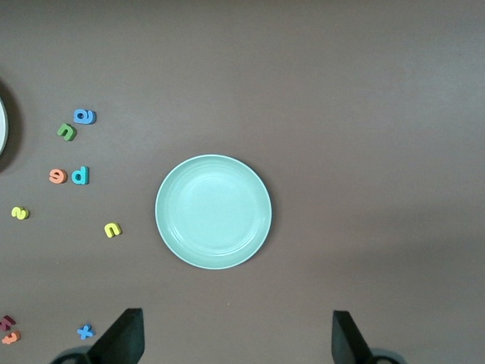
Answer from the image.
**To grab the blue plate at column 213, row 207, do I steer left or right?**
left

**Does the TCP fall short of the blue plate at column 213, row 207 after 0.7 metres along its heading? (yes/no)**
no

